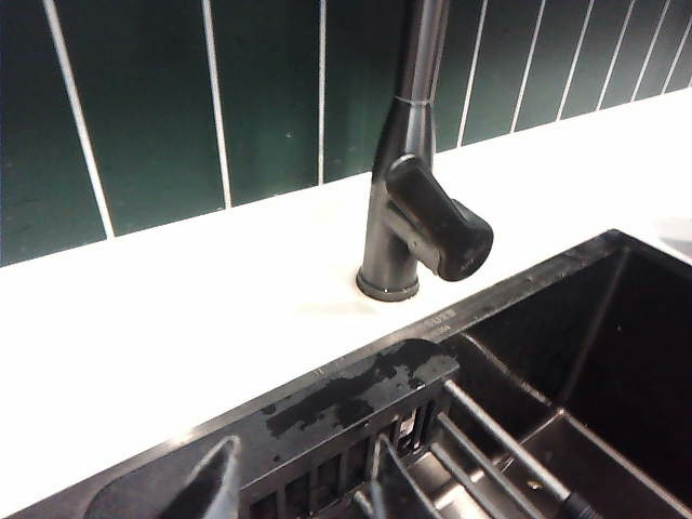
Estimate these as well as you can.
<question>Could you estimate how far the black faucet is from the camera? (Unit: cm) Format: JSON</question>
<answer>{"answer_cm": 25.5}</answer>
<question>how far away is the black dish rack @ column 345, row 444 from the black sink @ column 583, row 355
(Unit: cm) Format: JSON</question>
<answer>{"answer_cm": 32.1}</answer>
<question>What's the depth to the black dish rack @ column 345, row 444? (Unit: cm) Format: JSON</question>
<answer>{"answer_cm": 26.8}</answer>
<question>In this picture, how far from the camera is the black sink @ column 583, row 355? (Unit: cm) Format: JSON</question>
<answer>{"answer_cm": 49.0}</answer>
